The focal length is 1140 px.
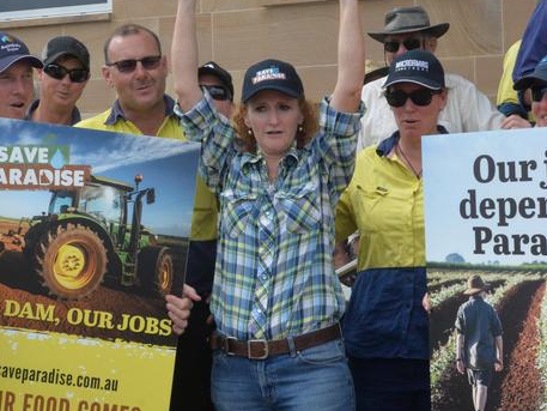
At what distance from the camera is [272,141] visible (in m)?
3.99

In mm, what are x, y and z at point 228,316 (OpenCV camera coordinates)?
(-157, 383, 3942)

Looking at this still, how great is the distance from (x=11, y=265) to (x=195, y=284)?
752 mm

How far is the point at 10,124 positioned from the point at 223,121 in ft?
2.49

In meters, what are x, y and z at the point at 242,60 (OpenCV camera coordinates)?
(-0.22, -1.01, 7.98)

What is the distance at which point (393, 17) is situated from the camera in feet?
20.1

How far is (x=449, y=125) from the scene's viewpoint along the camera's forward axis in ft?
17.8

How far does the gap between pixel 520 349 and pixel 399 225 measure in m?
0.74

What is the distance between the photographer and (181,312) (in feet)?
13.2

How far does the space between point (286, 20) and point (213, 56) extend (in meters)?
0.58

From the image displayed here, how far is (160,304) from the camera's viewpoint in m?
4.03

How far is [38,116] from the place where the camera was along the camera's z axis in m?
5.20

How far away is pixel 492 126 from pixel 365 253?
4.43 ft

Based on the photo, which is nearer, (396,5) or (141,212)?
(141,212)

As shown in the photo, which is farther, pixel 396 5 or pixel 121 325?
pixel 396 5

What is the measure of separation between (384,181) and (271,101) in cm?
57

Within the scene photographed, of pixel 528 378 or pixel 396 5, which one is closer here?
pixel 528 378

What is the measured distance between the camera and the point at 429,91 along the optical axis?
13.8 ft

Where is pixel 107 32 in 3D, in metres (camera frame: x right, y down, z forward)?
(-1.20, -1.25, 8.27)

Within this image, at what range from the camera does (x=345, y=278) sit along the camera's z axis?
545 centimetres

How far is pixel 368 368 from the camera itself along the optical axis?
167 inches
